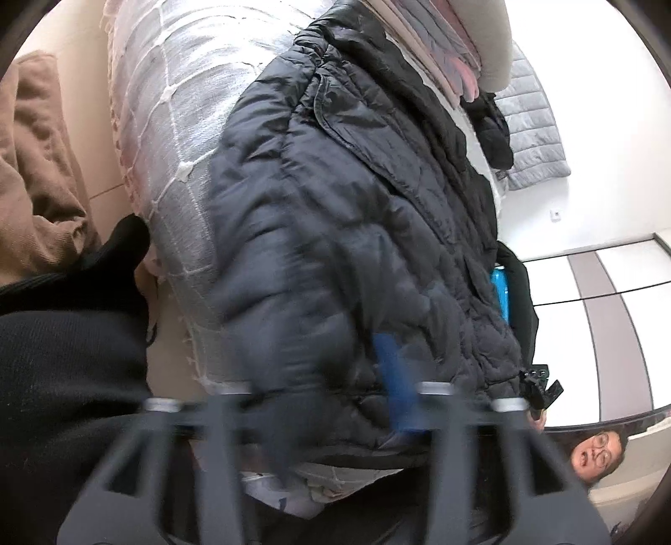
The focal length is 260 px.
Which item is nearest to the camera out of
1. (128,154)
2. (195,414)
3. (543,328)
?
(195,414)

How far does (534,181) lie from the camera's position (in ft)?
4.569

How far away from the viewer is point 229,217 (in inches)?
3.97

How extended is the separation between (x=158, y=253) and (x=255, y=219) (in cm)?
21.6

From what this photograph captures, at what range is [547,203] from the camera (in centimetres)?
148.9

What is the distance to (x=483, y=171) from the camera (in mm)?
913

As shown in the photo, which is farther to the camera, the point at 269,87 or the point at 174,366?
the point at 174,366

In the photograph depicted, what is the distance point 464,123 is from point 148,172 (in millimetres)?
1158

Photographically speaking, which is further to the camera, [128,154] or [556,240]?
[556,240]

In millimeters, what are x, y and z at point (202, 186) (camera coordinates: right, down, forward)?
(-83, -56, 144)

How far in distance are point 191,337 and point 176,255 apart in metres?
0.125

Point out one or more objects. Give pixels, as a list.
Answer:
- black quilted puffer jacket (336, 201)
- brown cushion (38, 168)

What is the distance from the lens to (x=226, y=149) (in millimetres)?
109

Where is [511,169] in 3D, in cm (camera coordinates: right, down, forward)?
(126.7, -74.4, 143.3)

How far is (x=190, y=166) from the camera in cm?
13.9

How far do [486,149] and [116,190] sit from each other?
59.97 inches

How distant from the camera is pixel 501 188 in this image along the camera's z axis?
140.2 cm

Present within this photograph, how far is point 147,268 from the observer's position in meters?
0.307
